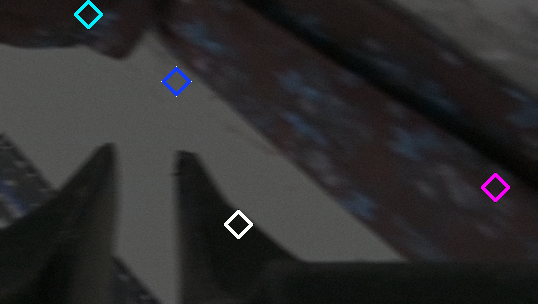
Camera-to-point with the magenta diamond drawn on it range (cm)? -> 15.6
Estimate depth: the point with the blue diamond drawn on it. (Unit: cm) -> 22.4
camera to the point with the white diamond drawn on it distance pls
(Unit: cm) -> 9.8
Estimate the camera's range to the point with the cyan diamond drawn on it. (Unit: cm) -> 17.2
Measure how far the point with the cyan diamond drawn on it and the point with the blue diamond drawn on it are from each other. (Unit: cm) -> 5.7
